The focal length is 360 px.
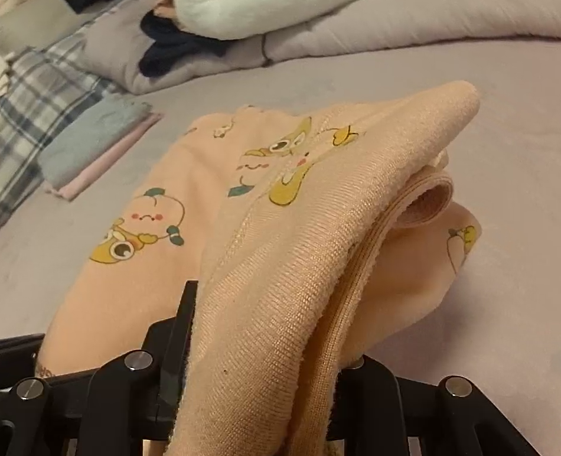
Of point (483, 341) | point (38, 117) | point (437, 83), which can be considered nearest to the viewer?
point (483, 341)

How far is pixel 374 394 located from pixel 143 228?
0.11 meters

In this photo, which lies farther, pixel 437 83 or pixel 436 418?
pixel 437 83

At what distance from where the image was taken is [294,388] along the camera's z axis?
0.07m

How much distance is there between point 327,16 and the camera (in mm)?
504

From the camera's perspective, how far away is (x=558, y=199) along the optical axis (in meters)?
0.21

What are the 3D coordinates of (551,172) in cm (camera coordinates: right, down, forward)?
(21.8, -3.8, 23.2)

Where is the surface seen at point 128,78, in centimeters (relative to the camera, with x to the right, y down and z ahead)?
(-35.1, -34.7, 75.0)

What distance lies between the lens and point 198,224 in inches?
5.84

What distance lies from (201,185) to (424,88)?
0.33m

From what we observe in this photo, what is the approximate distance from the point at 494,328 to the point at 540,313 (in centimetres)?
3.2

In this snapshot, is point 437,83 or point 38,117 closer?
point 437,83

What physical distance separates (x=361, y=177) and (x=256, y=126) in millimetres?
116

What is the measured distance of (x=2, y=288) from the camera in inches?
16.78

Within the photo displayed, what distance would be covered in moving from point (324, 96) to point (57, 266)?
0.41 m

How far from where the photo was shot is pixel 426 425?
7.1 centimetres

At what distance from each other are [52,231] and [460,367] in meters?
0.54

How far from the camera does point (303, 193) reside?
8.2 cm

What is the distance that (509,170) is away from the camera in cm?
25.2

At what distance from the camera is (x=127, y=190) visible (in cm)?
47.4

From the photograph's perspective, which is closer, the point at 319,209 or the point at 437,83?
the point at 319,209

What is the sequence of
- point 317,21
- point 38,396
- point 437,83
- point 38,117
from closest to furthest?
point 38,396, point 437,83, point 317,21, point 38,117

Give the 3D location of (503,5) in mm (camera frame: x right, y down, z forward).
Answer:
(302, -276, 347)
